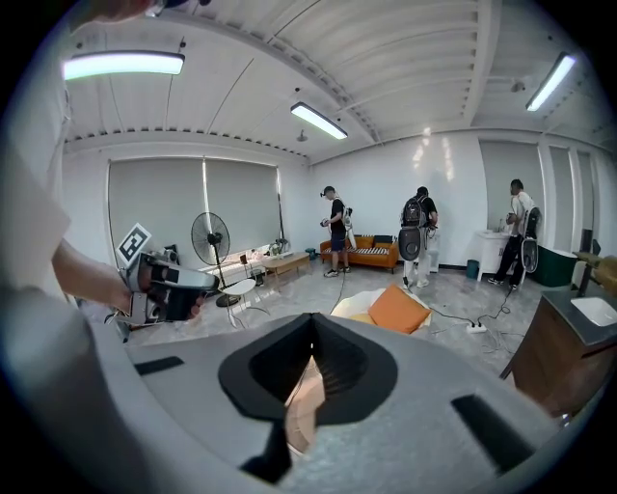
- Could you tell me how far apart the spot at column 394, row 131 and the spot at column 189, row 205 really are? (Unit: meters)
- 4.33 m
- quick check: the spot at column 209, row 202 or the spot at column 209, row 250 closer to cam?
- The spot at column 209, row 250
- Can you estimate how far the spot at column 209, row 202 is from the spot at column 335, row 253? (Unit: meters)
- 2.70 m
